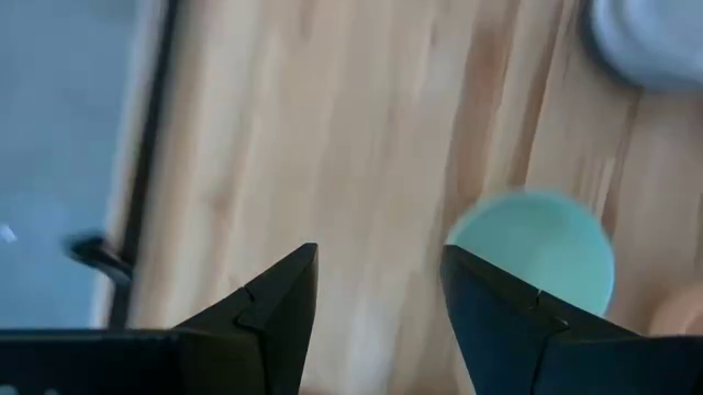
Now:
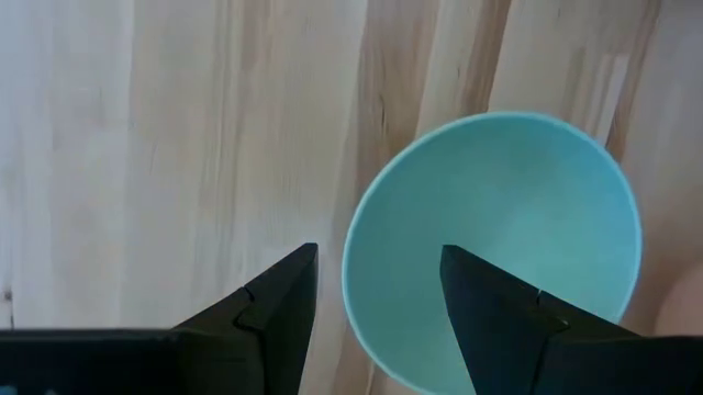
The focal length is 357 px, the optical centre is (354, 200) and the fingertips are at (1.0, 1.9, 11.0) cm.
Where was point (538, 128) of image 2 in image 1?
[553, 206]
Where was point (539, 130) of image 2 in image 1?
[553, 207]
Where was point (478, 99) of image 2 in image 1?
[517, 184]
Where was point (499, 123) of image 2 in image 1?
[528, 200]
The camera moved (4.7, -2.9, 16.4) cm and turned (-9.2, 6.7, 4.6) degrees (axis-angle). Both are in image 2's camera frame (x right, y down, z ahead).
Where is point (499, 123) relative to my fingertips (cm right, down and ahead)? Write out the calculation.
In image 1: (528, 200)
Lens distortion: small, but the point shifts too little to triangulate reliably
Depth by eye: about 17.2 cm
Right of the camera = (x - centre x) * depth / focal length = (499 - 354) * 17.2 / 357 = 7.0 cm
Down from the camera = (y - centre y) * depth / focal length = (123 - 200) * 17.2 / 357 = -3.7 cm
Offset = (right, down, depth) - fingertips = (7.0, -3.7, 17.2) - (1.0, 1.9, 11.0) = (6.0, -5.6, 6.2) cm
Would closing now pinch that exact spot? no
